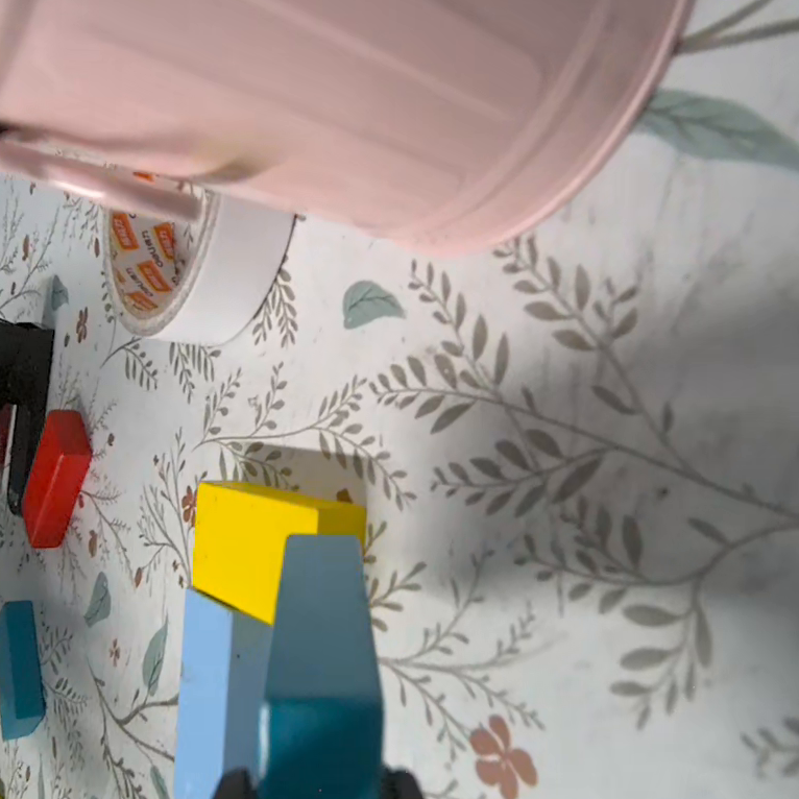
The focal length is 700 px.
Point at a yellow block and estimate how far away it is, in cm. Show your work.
Pixel: (247, 519)
Endpoints: (260, 620), (284, 491)
Size in pixels = √((284 - 260)² + (620 - 491)²) = 131 px
Physical size ≈ 3.3 cm
Depth = focal length × physical size / size in pixels = 700 × 3.3 / 131 = 17.6 cm
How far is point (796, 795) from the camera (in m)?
0.097
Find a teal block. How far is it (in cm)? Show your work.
Pixel: (324, 685)
Endpoints: (259, 735), (382, 737)
Size in pixels = √((382 - 259)² + (737 - 735)²) = 123 px
Physical size ≈ 1.4 cm
Depth = focal length × physical size / size in pixels = 700 × 1.4 / 123 = 8.0 cm
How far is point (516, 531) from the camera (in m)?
0.136
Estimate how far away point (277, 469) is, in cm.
20.4
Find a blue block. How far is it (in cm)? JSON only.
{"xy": [18, 663], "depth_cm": 36.6}
